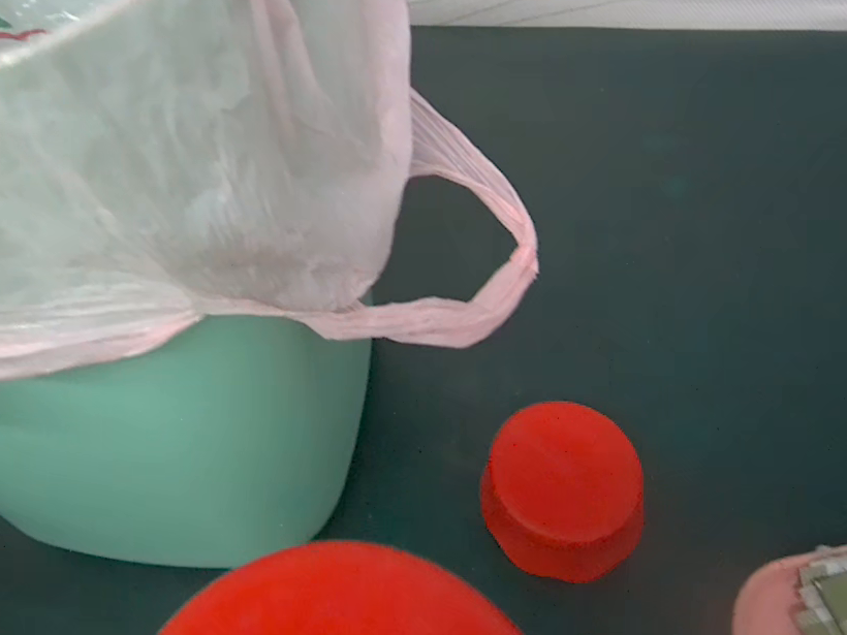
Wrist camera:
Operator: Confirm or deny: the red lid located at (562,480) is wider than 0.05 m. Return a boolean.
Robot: True
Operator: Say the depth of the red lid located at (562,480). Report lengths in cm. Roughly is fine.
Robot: 31
